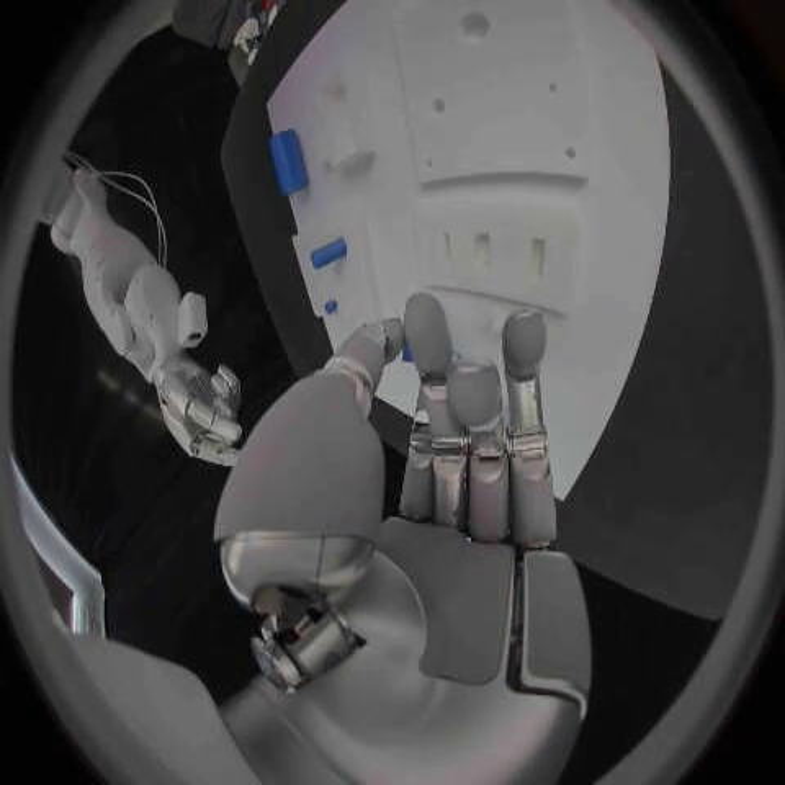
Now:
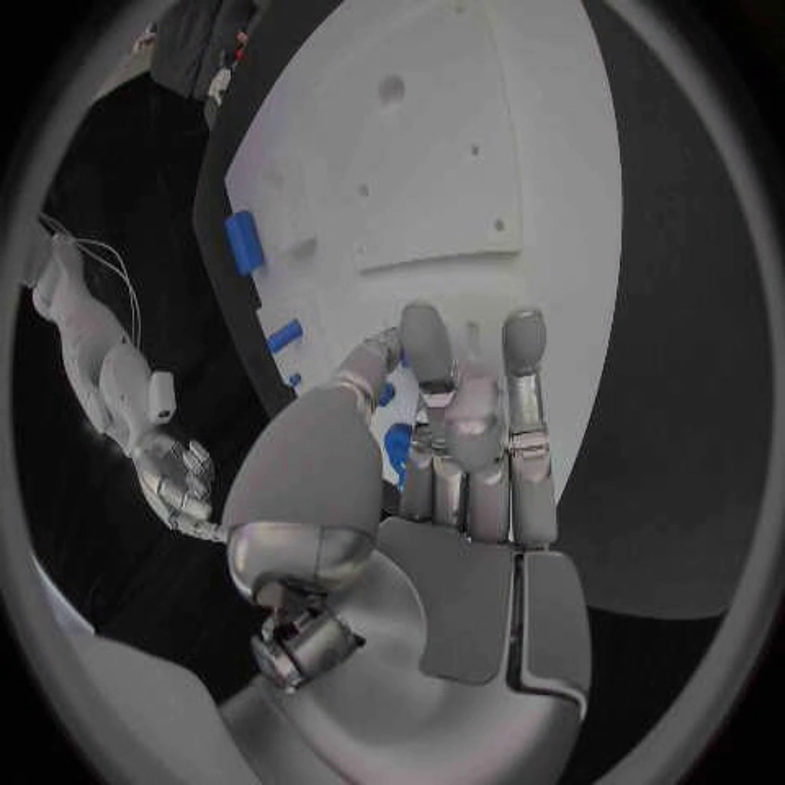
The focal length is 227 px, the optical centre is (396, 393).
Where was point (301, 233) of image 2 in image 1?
[361, 144]
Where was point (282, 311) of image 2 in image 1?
[325, 230]
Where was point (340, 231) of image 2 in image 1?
[405, 144]
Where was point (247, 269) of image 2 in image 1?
[288, 189]
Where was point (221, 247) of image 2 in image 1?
[257, 174]
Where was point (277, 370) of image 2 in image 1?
[308, 299]
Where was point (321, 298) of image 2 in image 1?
[373, 214]
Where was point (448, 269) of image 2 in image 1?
[518, 188]
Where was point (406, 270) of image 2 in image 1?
[474, 186]
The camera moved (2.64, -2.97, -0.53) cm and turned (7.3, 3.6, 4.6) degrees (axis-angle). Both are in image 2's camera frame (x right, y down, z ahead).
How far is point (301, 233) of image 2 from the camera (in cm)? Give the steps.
In image 1: (361, 144)
Lens distortion: too large to triangulate
Estimated depth ~ 14.8 cm
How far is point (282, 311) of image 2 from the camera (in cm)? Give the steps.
In image 1: (325, 230)
Lens distortion: too large to triangulate
Estimated depth ~ 22.9 cm
